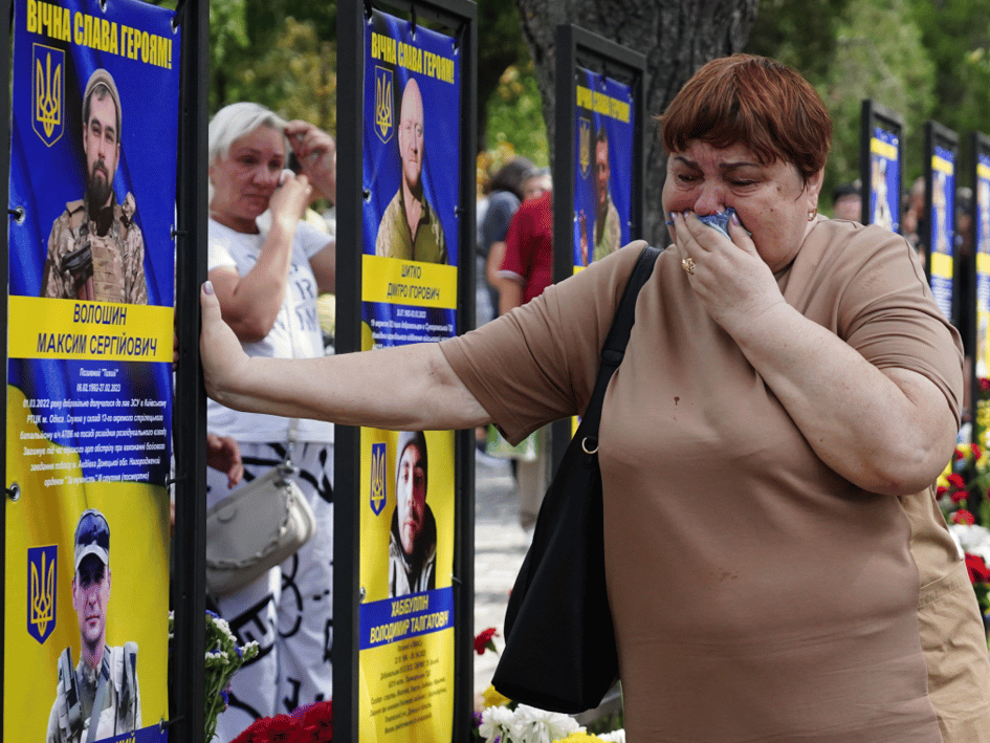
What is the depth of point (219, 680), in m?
3.594
